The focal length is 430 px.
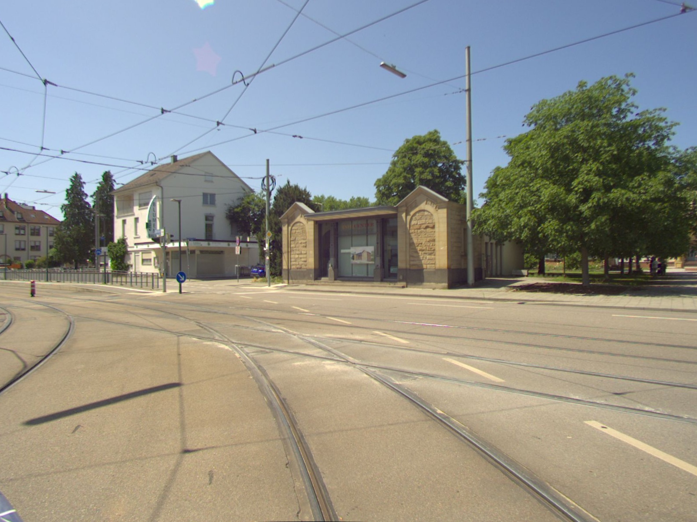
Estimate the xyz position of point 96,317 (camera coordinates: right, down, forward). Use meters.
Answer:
(-6.91, 1.51, 11.42)

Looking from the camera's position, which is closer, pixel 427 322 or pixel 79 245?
pixel 427 322

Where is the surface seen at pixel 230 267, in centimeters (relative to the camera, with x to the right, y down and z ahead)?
(-1234, 66, 4439)

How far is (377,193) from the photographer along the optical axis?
146ft

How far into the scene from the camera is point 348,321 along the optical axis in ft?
33.4

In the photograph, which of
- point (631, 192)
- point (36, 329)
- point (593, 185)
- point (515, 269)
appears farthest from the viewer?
point (515, 269)

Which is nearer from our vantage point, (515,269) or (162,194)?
(515,269)

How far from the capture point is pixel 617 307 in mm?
12898

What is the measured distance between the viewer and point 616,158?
1997 centimetres

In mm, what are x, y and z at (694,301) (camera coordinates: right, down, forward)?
(10767, 1220, 14470)

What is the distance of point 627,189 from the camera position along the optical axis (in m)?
17.2

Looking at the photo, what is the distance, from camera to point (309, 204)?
106 feet

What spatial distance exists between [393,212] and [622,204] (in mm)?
10651

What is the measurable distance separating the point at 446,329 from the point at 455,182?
3593 cm

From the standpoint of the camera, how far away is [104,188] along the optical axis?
6784 cm

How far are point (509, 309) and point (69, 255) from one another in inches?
2718

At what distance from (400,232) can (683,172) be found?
14.9 meters

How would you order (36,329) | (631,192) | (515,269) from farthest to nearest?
(515,269) > (631,192) > (36,329)

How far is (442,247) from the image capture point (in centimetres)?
2290

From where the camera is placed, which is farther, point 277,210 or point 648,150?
point 277,210

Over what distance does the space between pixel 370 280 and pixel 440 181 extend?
813 inches

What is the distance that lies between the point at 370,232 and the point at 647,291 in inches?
541

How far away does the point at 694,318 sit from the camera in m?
10.2
